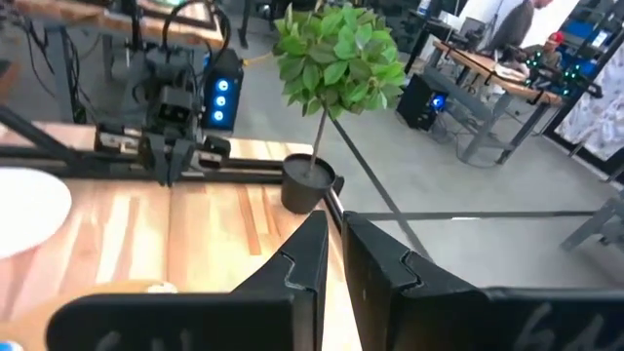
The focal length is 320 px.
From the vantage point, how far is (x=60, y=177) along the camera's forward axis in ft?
1.97

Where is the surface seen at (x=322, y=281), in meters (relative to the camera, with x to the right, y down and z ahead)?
(0.003, 0.026, 0.077)

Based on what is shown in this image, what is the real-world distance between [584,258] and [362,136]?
6.718 feet

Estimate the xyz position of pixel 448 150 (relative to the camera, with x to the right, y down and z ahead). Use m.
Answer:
(1.479, -0.251, 3.420)

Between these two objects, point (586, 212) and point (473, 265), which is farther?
point (586, 212)

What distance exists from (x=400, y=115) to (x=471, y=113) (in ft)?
2.54

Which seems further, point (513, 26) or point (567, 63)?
point (567, 63)

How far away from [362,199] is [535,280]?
1.27 m

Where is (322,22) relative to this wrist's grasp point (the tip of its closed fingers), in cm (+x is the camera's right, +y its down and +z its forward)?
(0.7, -24.6, 36.9)

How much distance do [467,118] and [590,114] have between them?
83.03 inches

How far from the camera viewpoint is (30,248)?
482 millimetres

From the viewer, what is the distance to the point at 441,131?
3682 mm

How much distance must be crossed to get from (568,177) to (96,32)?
4800 mm

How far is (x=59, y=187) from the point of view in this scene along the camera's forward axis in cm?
55.7

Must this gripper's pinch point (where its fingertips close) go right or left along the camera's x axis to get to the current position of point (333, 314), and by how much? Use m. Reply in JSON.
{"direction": "right", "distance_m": 0.029}

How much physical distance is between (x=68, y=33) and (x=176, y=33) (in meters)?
0.42

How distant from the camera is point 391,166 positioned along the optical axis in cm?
278.4

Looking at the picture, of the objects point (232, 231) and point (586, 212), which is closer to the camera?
point (232, 231)

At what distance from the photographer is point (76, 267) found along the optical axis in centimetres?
48.0

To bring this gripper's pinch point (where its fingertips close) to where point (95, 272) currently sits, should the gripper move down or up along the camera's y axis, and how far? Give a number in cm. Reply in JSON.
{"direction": "down", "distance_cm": 13.2}

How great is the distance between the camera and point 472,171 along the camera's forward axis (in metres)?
3.19

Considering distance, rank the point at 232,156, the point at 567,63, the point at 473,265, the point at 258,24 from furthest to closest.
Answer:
the point at 258,24
the point at 567,63
the point at 473,265
the point at 232,156

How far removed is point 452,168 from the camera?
312.1 cm

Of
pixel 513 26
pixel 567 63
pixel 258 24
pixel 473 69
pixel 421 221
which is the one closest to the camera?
pixel 421 221

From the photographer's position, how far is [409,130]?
140.07 inches

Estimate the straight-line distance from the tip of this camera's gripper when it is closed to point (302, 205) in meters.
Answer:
0.59

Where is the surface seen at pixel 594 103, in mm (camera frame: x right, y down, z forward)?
(3697, -912, 4102)
